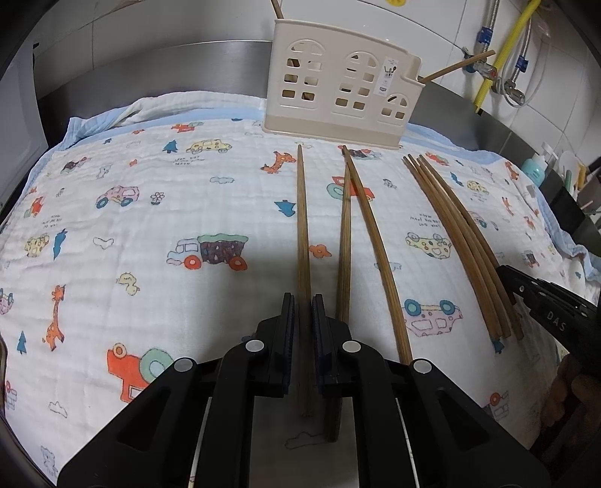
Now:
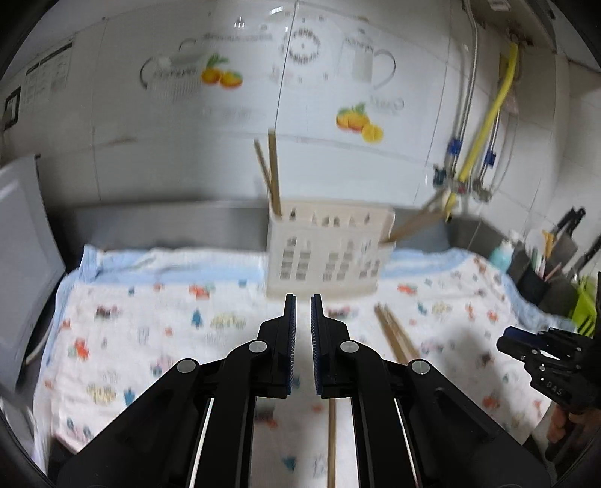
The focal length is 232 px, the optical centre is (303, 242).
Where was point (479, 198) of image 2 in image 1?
[511, 98]
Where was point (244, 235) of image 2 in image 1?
[245, 74]
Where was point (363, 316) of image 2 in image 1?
[388, 161]
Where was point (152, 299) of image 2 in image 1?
[127, 142]
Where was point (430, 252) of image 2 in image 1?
[459, 145]
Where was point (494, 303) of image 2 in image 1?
[528, 212]
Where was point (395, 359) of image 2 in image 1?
[432, 214]
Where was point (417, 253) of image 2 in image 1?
[445, 139]
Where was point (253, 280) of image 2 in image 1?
[250, 118]
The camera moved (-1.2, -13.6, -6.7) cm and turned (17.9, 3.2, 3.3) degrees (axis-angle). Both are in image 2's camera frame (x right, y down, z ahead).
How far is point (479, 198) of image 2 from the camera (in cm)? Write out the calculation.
Same point in image 1: (511, 98)
Lens distortion: too large to triangulate
Depth ≈ 46.2 cm
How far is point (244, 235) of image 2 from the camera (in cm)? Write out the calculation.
Same point in image 1: (245, 74)
Lens distortion: too large to triangulate
Depth ≈ 39.5 cm
